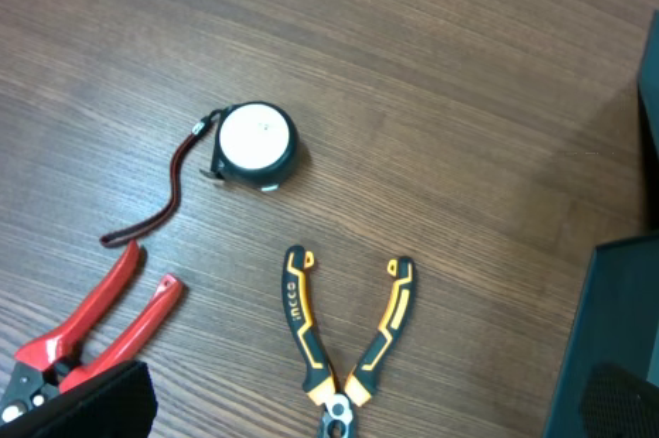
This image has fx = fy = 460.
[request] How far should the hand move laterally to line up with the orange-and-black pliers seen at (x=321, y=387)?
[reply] 3.1 cm left.
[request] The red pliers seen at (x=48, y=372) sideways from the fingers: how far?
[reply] 19.5 cm left.
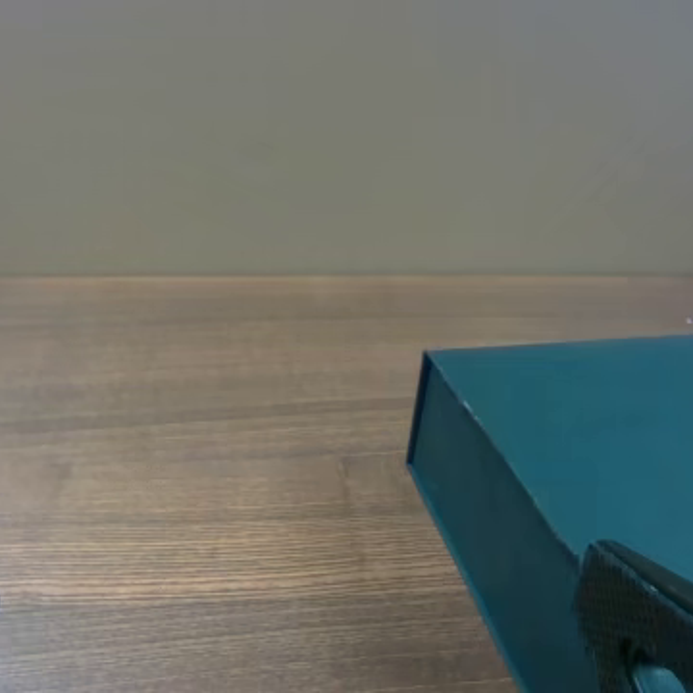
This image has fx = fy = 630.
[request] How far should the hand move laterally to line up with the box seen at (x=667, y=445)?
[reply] 16.7 cm right.
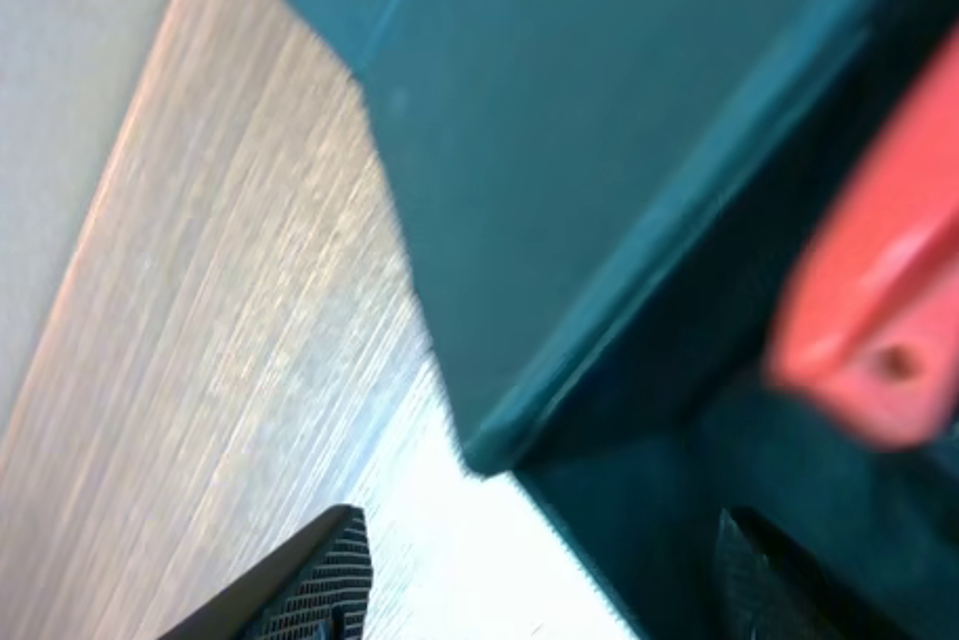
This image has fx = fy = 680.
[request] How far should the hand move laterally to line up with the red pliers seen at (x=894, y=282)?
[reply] 3.9 cm right.
